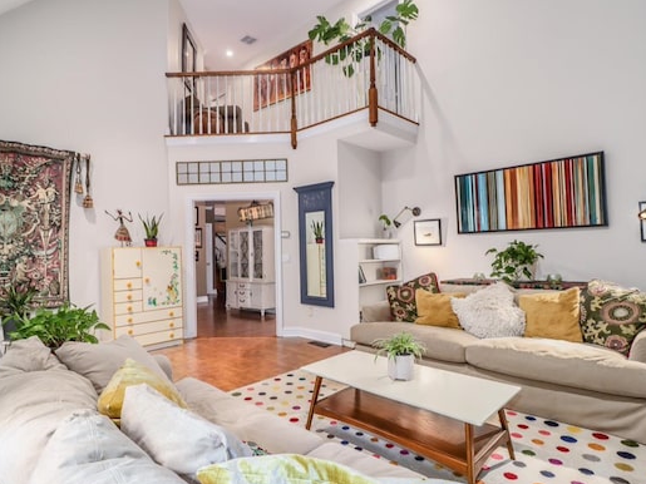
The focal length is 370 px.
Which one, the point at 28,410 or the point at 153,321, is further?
the point at 153,321

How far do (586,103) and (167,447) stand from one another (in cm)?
470

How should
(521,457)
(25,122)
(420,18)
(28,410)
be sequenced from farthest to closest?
(420,18)
(25,122)
(521,457)
(28,410)

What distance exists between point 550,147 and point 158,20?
17.6ft

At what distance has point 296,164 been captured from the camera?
17.3 feet

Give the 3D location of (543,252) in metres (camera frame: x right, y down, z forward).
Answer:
(2.39, 0.12, 4.23)

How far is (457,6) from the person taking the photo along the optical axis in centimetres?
483

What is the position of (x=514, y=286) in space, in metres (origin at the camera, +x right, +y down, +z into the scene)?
(1.92, 0.45, 3.89)

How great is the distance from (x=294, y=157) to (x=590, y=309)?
378 cm

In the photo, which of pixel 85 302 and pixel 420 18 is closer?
pixel 85 302

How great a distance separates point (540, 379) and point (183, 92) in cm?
569

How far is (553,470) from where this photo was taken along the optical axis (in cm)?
209

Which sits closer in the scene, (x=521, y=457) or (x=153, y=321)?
(x=521, y=457)

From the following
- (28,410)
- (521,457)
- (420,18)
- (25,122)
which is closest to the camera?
(28,410)

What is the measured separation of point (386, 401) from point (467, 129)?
357 centimetres

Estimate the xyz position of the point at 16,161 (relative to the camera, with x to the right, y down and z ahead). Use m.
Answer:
(-3.40, -0.90, 3.89)

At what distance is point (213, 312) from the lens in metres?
7.26

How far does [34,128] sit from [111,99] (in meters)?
1.01

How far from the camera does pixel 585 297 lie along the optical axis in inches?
125

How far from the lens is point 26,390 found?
3.49 ft

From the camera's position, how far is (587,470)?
2.09m

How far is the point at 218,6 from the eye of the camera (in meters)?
6.15

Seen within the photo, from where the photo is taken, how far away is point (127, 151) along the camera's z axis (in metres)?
4.83
